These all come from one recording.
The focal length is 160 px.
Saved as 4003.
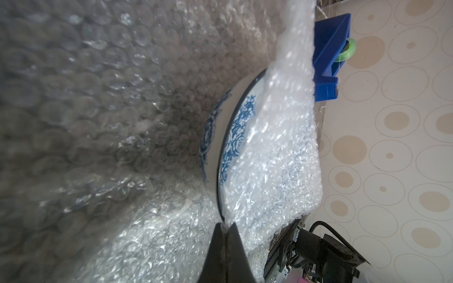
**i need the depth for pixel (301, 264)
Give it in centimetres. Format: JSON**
{"estimate_cm": 42.2}

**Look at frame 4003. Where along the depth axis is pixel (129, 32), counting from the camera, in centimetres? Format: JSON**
{"estimate_cm": 8.2}

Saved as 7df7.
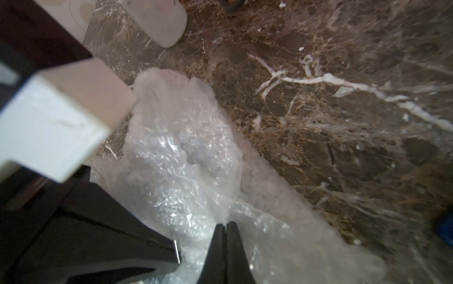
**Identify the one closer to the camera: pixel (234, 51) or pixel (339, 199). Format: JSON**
{"estimate": "pixel (339, 199)"}

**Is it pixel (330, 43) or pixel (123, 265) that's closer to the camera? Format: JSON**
{"estimate": "pixel (123, 265)"}

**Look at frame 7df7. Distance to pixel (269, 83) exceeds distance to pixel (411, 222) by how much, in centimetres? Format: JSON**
{"estimate_cm": 6.1}

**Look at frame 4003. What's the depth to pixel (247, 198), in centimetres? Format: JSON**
{"estimate_cm": 9.6}

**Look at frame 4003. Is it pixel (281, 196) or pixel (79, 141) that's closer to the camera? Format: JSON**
{"estimate": "pixel (79, 141)"}

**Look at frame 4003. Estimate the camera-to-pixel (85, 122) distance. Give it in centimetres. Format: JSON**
{"estimate_cm": 7.5}

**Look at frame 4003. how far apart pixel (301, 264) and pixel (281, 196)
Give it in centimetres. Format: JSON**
{"estimate_cm": 43.1}

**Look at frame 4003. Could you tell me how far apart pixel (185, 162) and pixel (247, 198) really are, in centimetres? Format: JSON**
{"estimate_cm": 5.6}

